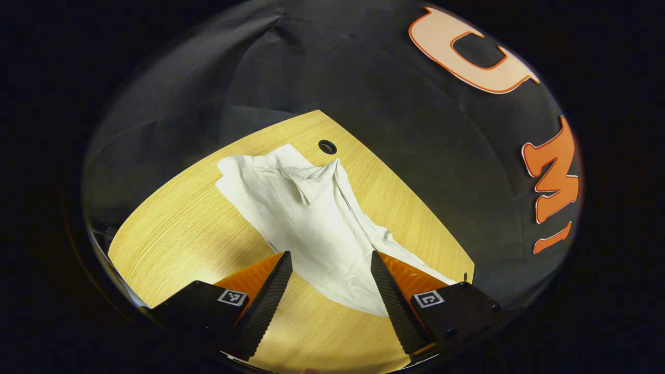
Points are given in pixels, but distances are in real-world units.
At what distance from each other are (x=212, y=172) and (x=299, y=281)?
268mm

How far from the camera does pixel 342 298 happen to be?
0.243 meters

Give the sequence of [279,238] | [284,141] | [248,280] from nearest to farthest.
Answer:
[248,280] < [279,238] < [284,141]

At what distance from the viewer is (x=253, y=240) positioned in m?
0.232

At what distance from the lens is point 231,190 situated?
0.246 metres

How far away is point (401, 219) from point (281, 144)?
15.42 inches

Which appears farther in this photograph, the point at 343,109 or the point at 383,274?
the point at 343,109

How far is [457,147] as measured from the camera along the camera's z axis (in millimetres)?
349

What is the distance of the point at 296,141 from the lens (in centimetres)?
39.9

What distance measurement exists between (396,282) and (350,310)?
0.240 m

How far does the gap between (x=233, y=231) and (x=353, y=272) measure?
231 millimetres

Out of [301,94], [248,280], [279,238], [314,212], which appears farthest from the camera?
[301,94]

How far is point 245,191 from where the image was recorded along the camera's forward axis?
0.259m

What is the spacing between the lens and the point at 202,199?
21.7 centimetres

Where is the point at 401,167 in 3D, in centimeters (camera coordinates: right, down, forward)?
(22.5, -8.9, 50.6)

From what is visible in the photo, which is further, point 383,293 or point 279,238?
point 279,238

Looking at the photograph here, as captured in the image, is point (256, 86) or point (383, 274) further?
point (256, 86)

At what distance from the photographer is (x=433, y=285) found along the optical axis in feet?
0.249

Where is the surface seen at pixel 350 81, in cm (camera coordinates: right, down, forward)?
(5.3, -36.0, 38.0)

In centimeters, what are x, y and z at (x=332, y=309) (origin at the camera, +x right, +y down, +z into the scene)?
(0.0, 24.2, 22.5)

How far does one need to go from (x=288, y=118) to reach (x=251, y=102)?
0.155 metres

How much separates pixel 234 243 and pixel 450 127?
556 millimetres

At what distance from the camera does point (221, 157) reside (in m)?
0.273
